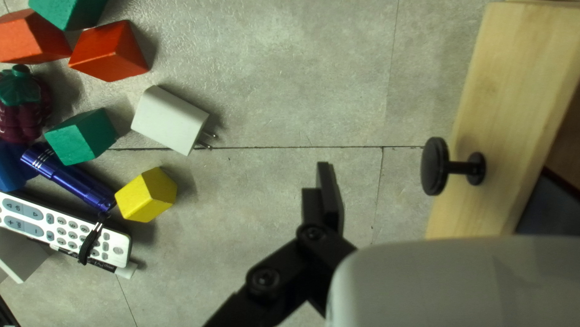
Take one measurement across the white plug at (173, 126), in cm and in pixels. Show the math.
True span ≈ 4.2 cm
Opposite edges: (165, 145), (186, 102)
Span in the image = sqrt((186 - 165)^2 + (145 - 102)^2) = 48 px
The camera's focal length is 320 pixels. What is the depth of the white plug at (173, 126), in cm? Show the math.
Distance from the camera = focal length * true span / span in the image = 320 * 4.2 / 48 = 28.0 cm
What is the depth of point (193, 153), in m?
0.31
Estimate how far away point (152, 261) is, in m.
0.38
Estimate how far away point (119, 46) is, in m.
0.24
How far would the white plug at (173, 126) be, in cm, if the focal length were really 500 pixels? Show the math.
Distance from the camera = focal length * true span / span in the image = 500 * 4.2 / 48 = 43.8 cm
